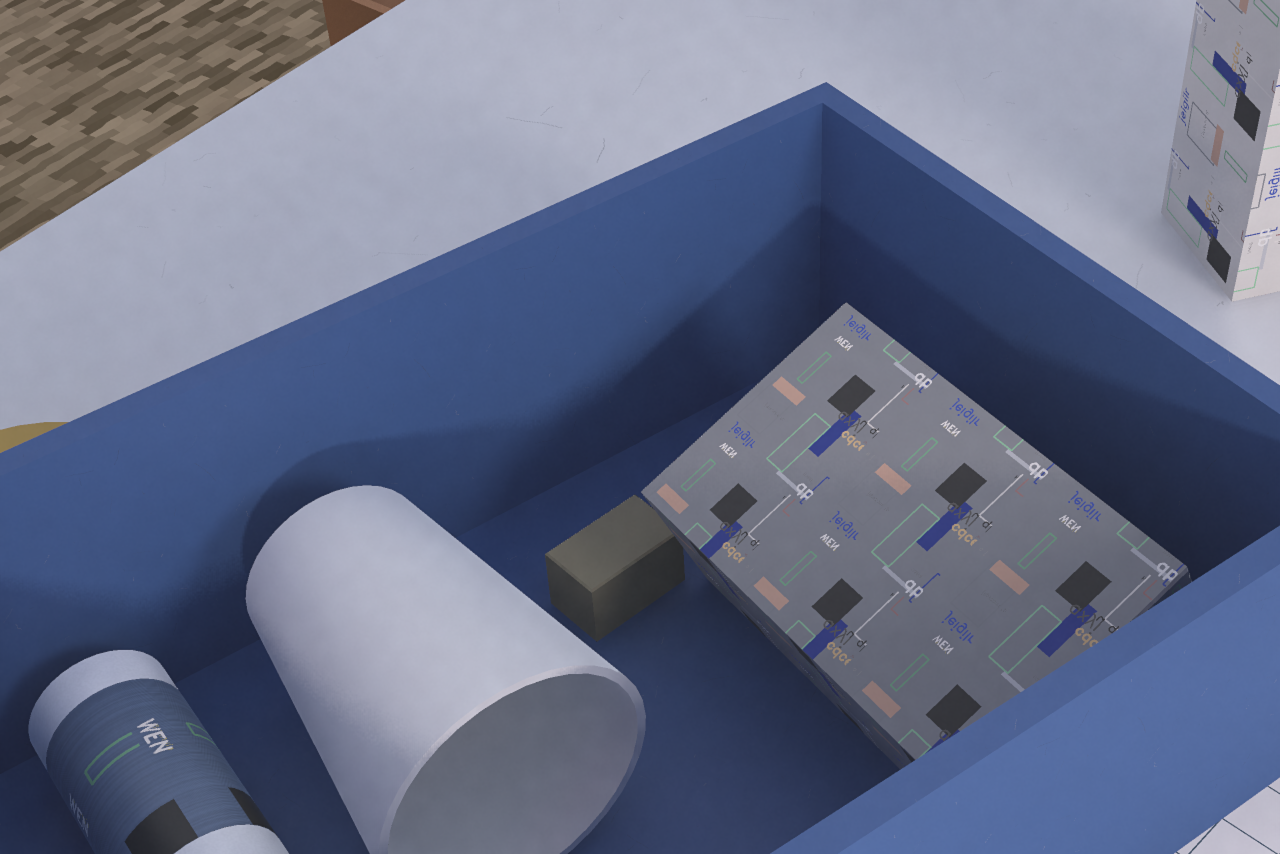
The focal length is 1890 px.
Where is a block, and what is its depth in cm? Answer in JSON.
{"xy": [614, 567], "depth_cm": 64.3}
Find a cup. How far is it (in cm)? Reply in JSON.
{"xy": [421, 666], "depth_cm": 53.7}
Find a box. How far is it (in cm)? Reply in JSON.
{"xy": [902, 539], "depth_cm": 57.7}
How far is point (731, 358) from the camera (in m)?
0.731
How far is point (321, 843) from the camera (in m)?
0.599
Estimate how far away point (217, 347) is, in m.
0.788
